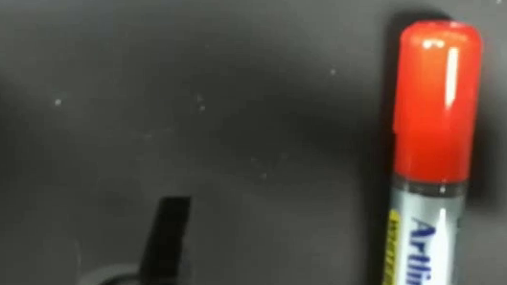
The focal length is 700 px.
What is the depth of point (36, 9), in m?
0.167
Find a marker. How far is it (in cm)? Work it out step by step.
Position in the image: (440, 44)
Opposite edges: (391, 195), (464, 201)
Apparent size = √((464 - 391)² + (201 - 195)²) = 73 px
Physical size ≈ 1.7 cm
Distance from the camera = focal length × physical size / apparent size = 700 × 1.7 / 73 = 16.3 cm
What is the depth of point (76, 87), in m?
0.172
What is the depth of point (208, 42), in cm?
17.1
